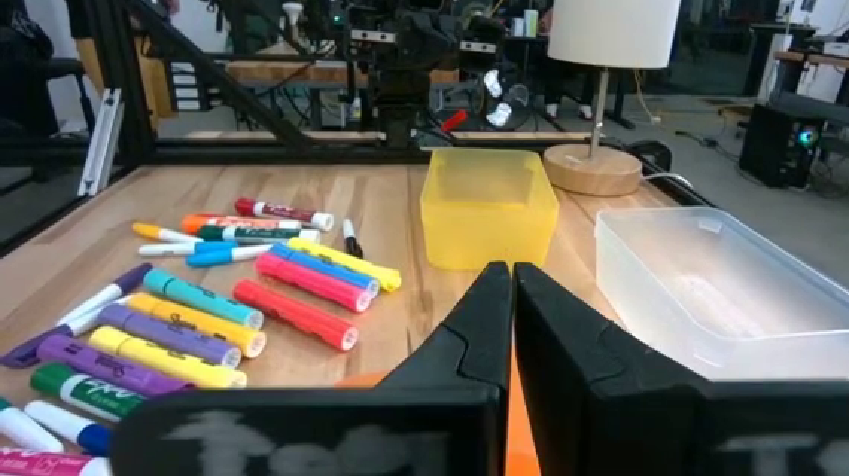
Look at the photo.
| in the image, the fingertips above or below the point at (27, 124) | below |
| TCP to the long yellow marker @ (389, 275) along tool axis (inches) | 10.7 |
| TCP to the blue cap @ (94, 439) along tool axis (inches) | 4.0 |
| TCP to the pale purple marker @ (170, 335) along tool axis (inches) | 7.2 |
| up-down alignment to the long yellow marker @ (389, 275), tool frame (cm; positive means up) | -14.6 |
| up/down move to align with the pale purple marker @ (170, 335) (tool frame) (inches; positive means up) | -5.7 |
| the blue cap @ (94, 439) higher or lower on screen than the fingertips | lower |
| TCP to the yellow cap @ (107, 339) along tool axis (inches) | 6.9 |
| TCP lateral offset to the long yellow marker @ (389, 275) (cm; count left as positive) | +8.3 |
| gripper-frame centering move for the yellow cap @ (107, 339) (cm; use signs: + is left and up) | (+25.6, -14.2) |
